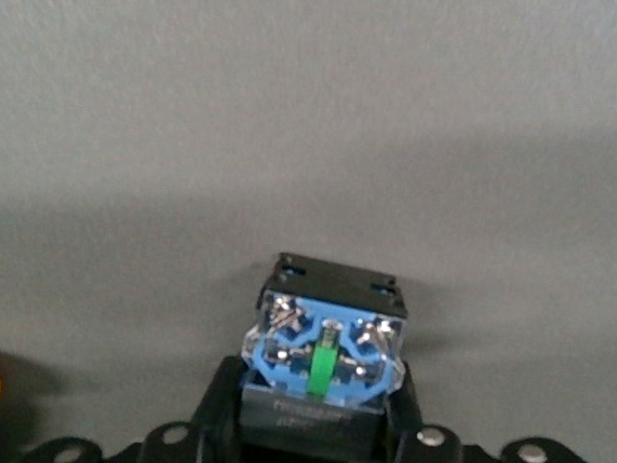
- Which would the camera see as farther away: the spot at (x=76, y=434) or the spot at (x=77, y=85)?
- the spot at (x=76, y=434)
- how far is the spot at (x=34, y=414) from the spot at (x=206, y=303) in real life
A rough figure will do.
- approx 6 cm
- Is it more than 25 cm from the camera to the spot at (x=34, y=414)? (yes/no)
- No
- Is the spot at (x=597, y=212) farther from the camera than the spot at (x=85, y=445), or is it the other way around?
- The spot at (x=597, y=212), by depth.
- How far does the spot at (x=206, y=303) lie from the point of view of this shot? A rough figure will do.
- 16 cm or so.
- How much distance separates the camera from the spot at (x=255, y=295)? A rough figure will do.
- The depth is 16 cm.
